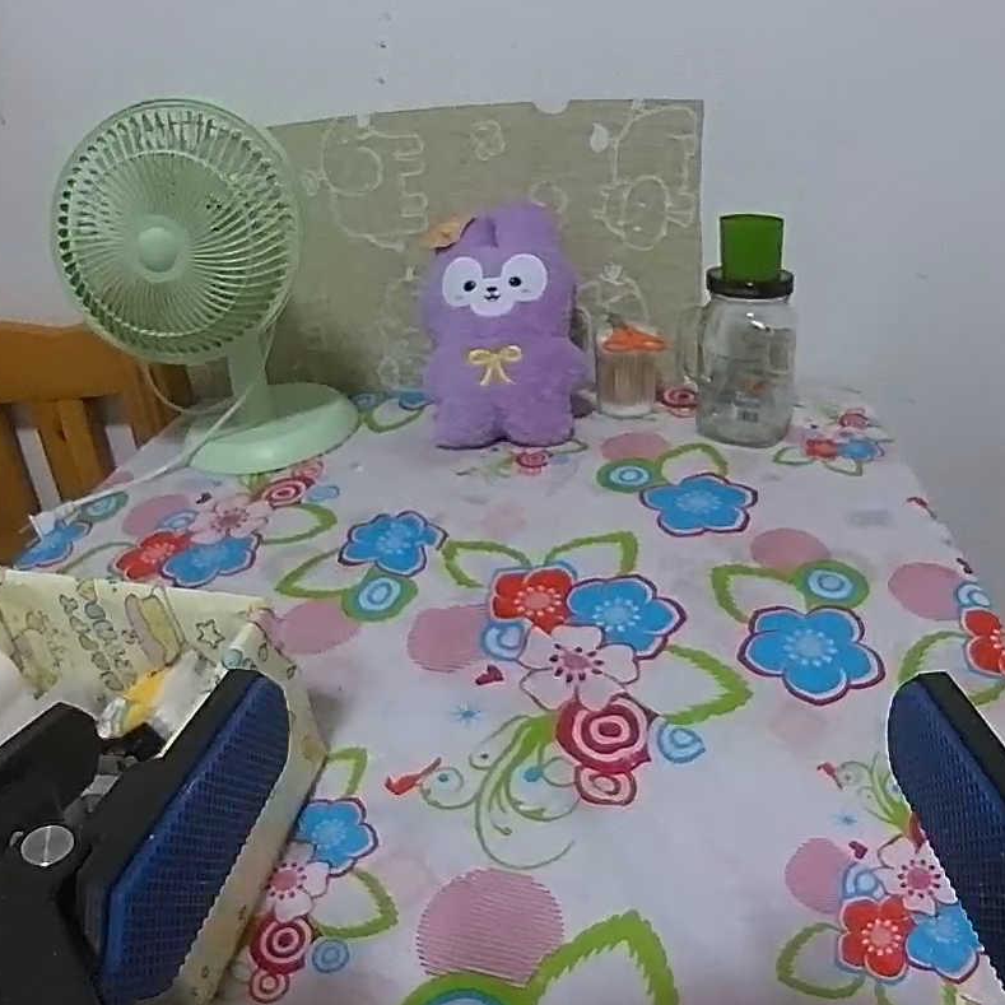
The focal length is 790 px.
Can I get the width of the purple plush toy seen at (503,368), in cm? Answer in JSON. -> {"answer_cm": 12.4}
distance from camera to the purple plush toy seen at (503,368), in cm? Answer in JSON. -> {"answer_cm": 64.5}
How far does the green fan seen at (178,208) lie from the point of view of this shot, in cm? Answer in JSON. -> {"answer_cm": 50.4}
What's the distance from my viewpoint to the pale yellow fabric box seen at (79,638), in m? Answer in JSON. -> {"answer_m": 0.327}
